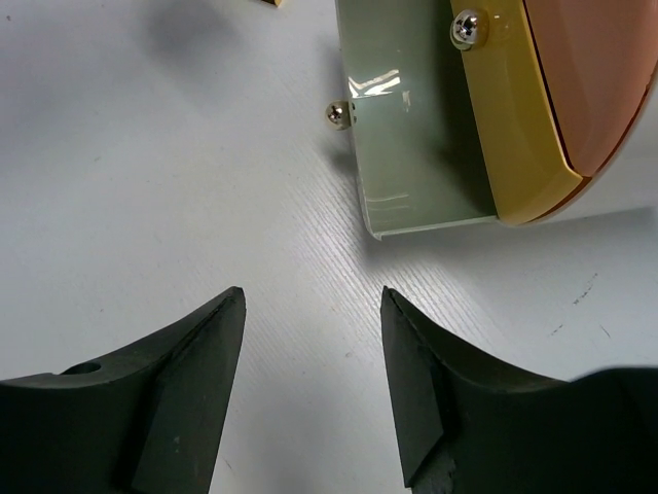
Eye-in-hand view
Identify the one closer to the camera: point [31, 84] or point [270, 369]. Point [270, 369].
i need the depth for point [299, 269]
A rough figure will do. Say it as you would aloud. Thirty-five centimetres.
Does the gap between the lens and point [340, 59] exceed 70 centimetres? (yes/no) No.
Say the depth of point [321, 285]. A rough figure will do. Say it as you would aloud. Thirty-five centimetres.
How far does point [246, 296] lie from the point of view of this shot? A rough figure will do. Say it as you would aloud. Thirty-five centimetres.
Report the depth value at point [376, 110]. A rough figure will do. Say it as you would aloud. Thirty-six centimetres.
need distance point [376, 110] to point [340, 59]
A rough figure will do. Say it as you would aloud. Seven centimetres.
